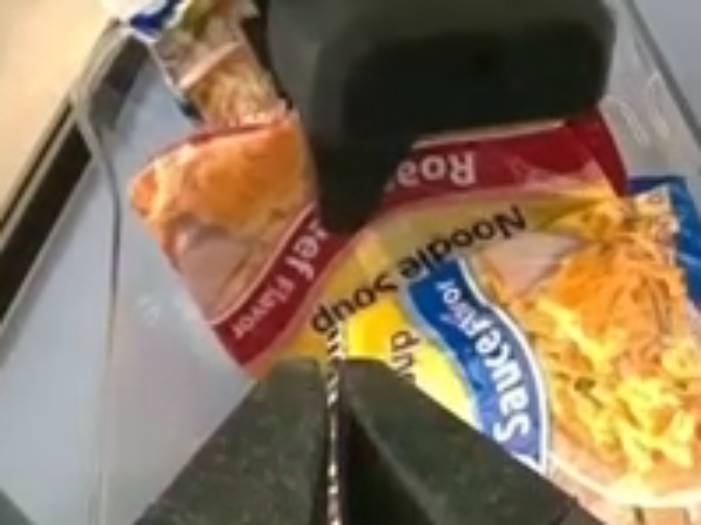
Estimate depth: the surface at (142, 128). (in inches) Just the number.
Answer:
14.8
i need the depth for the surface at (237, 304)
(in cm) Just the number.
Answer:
34.0
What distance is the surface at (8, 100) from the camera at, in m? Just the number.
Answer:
2.505
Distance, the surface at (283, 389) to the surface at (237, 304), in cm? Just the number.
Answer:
24.5
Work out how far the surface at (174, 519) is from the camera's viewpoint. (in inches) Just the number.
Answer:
2.9
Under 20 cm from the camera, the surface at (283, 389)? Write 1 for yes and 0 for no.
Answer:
1
